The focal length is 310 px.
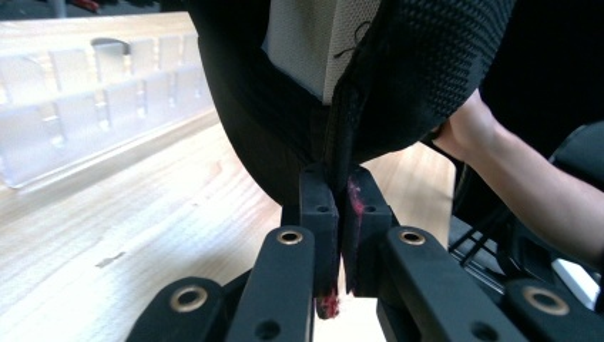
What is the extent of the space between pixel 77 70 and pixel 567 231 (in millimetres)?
532

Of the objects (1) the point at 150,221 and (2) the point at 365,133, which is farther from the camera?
(1) the point at 150,221

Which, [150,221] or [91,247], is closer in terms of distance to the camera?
[91,247]

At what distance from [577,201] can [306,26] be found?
38.1 centimetres

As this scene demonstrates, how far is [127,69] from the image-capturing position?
32.5cm

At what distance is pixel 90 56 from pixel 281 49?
0.277m

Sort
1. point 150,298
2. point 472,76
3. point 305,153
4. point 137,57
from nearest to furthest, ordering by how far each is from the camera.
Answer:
point 472,76
point 305,153
point 150,298
point 137,57

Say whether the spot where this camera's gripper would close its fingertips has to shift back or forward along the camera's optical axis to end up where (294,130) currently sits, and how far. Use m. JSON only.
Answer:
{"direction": "forward", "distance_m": 0.023}

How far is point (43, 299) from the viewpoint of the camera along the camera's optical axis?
0.623 ft

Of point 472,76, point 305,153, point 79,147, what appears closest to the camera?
point 472,76

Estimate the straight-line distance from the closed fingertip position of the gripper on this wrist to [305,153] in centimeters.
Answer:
3.2

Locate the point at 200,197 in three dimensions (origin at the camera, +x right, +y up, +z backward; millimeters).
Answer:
(-96, -24, -290)

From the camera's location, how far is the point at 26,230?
0.707ft

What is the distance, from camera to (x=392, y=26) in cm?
7.2

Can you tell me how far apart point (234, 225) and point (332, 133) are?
0.691 feet

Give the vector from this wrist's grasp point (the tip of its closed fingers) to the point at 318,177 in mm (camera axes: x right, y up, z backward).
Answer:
(-4, 5, 13)

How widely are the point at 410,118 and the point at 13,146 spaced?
0.867ft

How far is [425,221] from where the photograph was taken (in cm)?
38.7

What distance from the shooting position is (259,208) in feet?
1.008

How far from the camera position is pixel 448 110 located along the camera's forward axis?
90 millimetres

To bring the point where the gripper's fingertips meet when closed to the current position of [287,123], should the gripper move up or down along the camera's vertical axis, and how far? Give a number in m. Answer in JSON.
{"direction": "up", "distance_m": 0.029}

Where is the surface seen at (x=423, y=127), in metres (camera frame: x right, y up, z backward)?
(0.037, 0.013, -0.094)

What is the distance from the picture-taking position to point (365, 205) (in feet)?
0.272

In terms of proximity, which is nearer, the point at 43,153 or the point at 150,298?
the point at 150,298

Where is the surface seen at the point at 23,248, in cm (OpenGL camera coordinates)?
(-18.7, -5.2, -20.6)

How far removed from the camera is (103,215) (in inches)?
9.58

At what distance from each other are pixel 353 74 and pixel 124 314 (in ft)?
0.696
